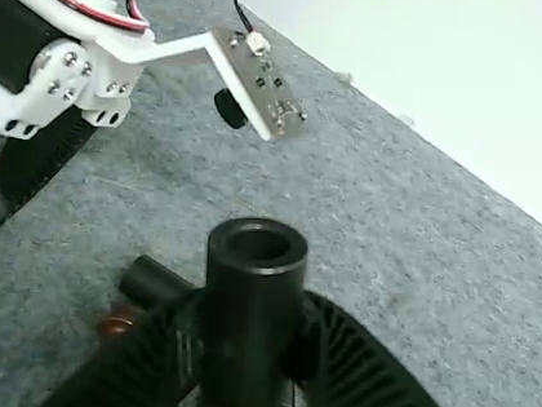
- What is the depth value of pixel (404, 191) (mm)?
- 379 mm from the camera.
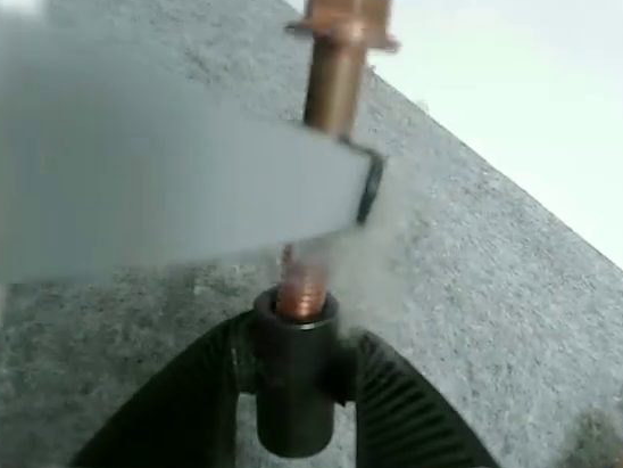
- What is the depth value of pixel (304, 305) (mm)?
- 112 mm from the camera.
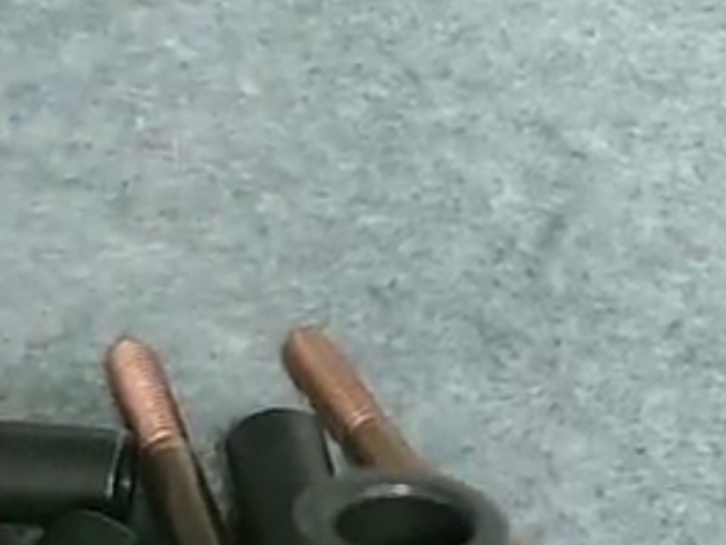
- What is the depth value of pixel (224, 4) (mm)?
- 325 mm from the camera.
